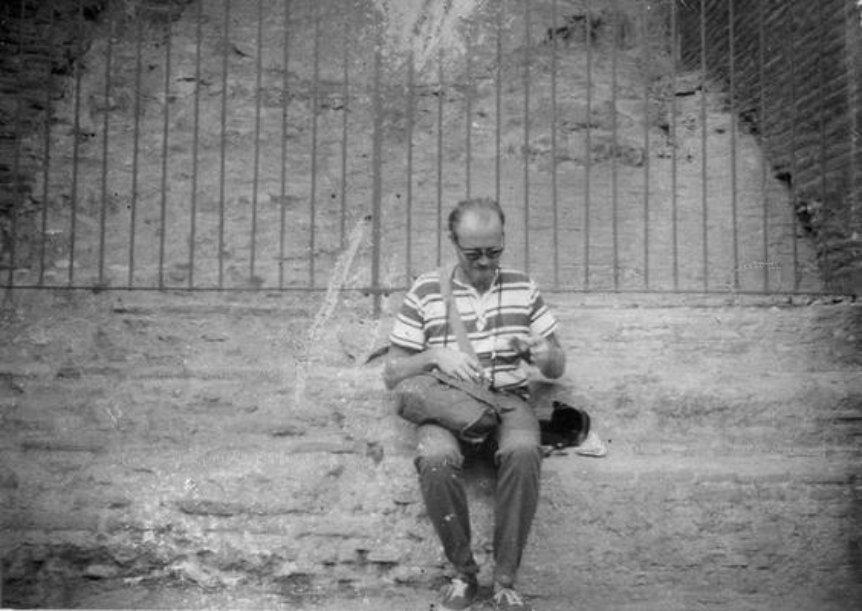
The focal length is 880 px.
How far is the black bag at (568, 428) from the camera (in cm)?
382.0
